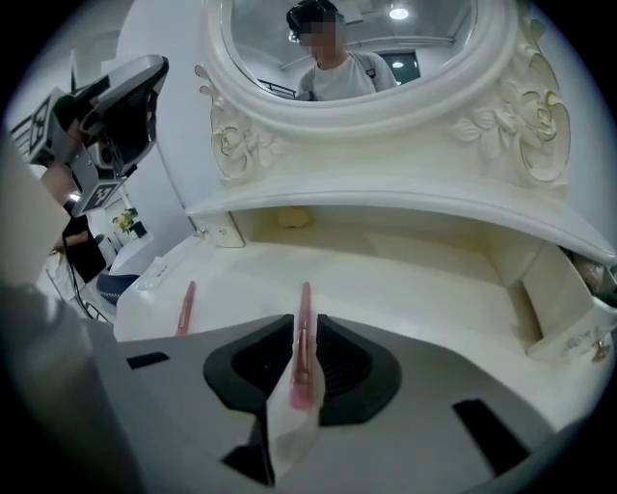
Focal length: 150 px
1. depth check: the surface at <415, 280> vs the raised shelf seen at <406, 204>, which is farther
Looks like the surface at <415, 280>.
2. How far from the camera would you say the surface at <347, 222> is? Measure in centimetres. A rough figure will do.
Roughly 25 cm.
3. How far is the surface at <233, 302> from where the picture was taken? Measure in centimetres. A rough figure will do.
Its depth is about 15 cm.
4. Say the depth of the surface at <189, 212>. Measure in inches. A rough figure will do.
Maybe 10 in.
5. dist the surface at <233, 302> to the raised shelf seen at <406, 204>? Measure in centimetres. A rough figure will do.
Around 20 cm.
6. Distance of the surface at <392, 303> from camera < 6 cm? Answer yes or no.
No
